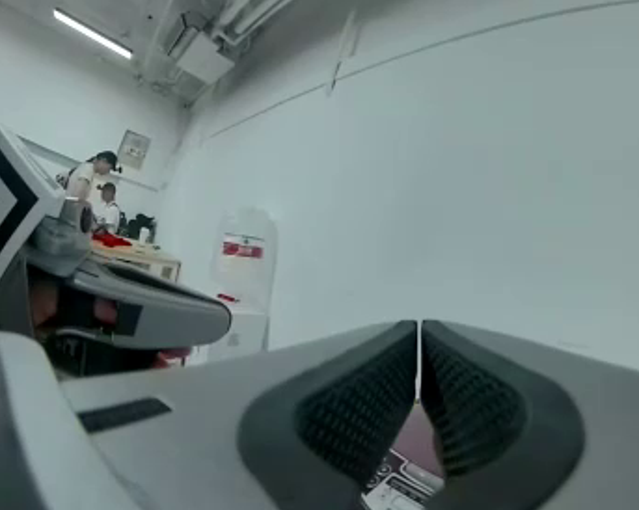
Tell me the distance from the camera to the point at (459,311). [centimetres] Say it as you would aloud.

Seventy-three centimetres

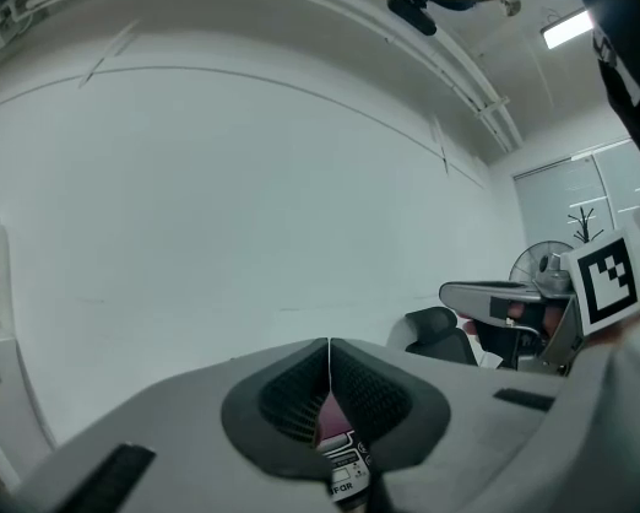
Tell me the distance from the camera to the point at (467,252). [centimetres] Say it as you would aloud.

One hundred twenty-seven centimetres

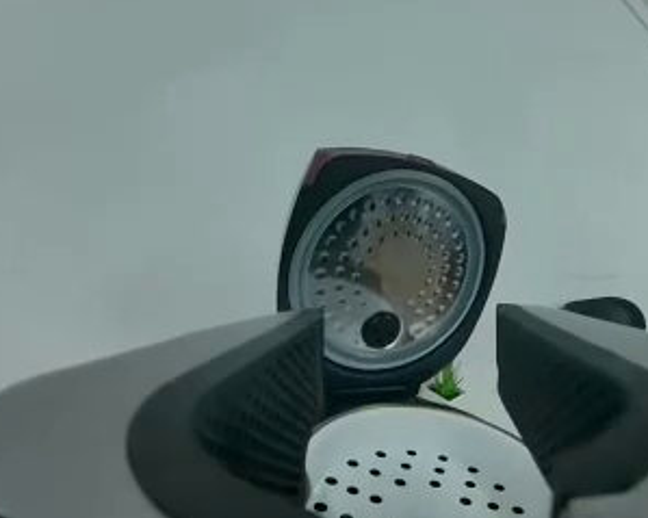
Tell me the distance from the camera to the point at (137,272). [centimetres] Say it as you would aloud.

Forty-eight centimetres

